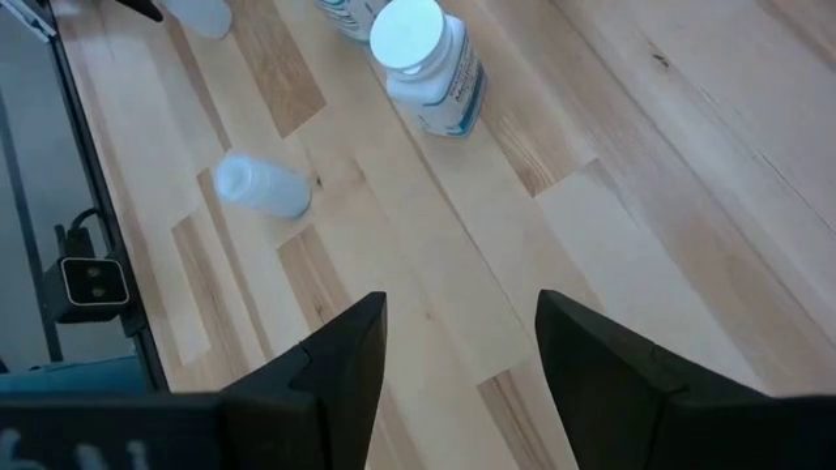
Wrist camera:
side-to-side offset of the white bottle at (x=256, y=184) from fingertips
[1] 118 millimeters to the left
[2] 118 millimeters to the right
[1]

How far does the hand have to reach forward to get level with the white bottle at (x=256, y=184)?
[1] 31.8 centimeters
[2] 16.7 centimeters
[2]

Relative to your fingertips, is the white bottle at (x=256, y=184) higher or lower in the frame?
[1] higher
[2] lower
[1]

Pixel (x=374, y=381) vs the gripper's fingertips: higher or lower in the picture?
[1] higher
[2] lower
[2]

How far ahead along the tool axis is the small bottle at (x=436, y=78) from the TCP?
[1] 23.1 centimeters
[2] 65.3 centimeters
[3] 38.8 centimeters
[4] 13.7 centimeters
[4]

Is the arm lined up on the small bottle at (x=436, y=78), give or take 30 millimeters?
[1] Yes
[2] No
[2]

